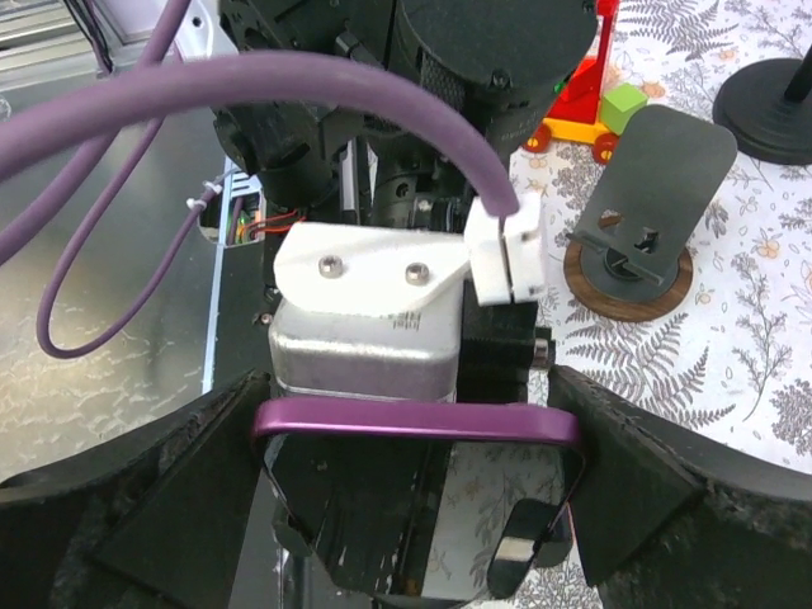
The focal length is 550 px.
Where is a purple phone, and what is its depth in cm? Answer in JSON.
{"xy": [426, 487], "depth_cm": 12.7}
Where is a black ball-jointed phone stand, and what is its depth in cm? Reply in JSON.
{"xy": [788, 107], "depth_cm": 44.9}
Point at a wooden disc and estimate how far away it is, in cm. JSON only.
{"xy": [617, 310], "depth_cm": 40.4}
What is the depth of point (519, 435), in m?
0.11
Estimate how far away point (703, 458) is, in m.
0.08
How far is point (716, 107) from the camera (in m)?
0.47
